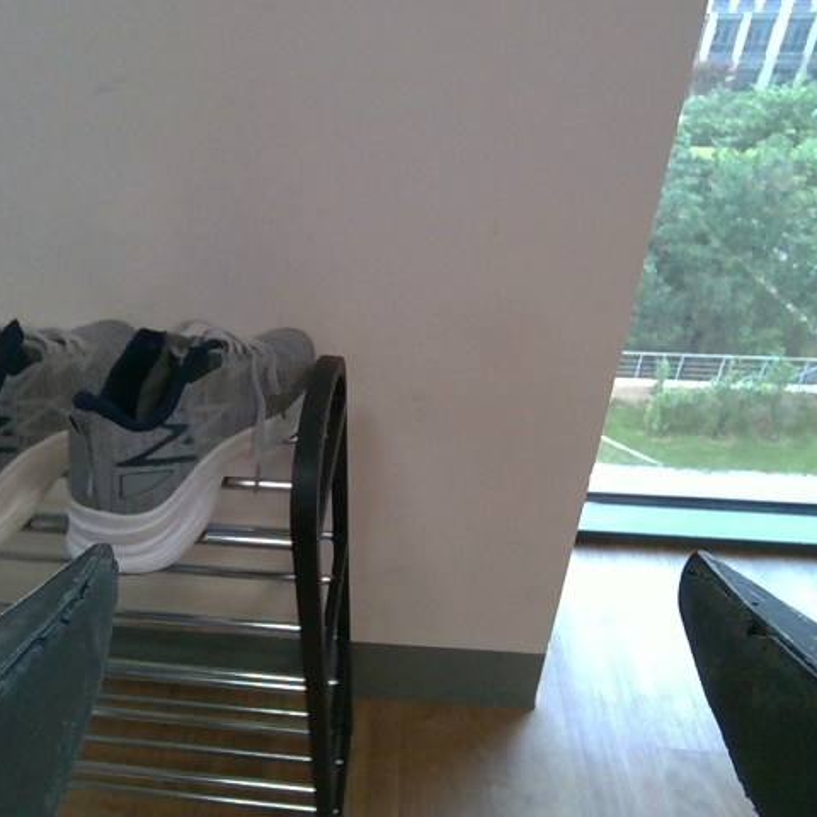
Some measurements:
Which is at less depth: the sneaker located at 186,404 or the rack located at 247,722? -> The sneaker.
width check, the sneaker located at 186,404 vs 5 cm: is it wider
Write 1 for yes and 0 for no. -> 1
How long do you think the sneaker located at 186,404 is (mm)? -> 181 mm.
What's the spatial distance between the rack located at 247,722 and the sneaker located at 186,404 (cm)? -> 62.0 cm.
